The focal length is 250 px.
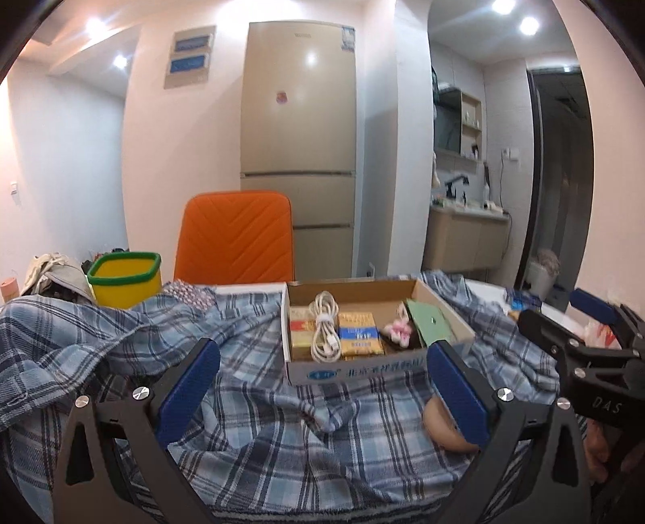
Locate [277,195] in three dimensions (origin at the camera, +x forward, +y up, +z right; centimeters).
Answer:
(64.5, 19.9, -11.8)

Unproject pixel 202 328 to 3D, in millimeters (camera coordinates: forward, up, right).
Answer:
(314, -83, -167)

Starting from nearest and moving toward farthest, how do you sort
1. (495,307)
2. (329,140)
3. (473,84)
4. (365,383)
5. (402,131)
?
(365,383) < (495,307) < (329,140) < (402,131) < (473,84)

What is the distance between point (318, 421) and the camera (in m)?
0.186

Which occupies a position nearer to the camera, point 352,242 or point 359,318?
point 359,318

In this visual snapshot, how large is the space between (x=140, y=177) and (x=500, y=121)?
281.9cm

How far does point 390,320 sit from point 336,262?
2.710 ft

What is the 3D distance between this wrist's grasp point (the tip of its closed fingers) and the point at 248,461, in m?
0.135

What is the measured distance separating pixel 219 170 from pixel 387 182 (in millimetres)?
1008

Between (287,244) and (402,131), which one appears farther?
(402,131)

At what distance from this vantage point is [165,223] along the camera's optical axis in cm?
138.7

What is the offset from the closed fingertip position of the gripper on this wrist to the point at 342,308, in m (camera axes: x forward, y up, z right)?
(0.269, -0.030, 0.035)

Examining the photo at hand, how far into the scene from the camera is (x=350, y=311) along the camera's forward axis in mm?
395

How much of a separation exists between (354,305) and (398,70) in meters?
1.297

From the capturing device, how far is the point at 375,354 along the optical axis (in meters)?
0.280

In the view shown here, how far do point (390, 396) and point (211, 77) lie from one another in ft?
5.851

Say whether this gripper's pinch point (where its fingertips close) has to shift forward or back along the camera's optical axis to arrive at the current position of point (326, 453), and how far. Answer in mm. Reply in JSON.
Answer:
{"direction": "forward", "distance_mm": 25}

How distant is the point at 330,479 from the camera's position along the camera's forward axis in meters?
0.142

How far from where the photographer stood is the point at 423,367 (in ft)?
0.839

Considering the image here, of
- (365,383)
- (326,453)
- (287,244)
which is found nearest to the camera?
(326,453)

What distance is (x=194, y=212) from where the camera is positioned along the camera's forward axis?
65.0cm

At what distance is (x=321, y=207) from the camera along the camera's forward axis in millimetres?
1079

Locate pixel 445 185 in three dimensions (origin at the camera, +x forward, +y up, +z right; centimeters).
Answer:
(168.2, 65.0, 96.9)

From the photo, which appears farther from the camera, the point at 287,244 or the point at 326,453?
the point at 287,244

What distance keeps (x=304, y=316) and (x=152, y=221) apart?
1551 millimetres

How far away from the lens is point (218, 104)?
1197mm

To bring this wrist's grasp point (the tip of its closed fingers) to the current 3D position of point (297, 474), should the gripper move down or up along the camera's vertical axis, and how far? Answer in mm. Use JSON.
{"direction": "down", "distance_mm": 133}
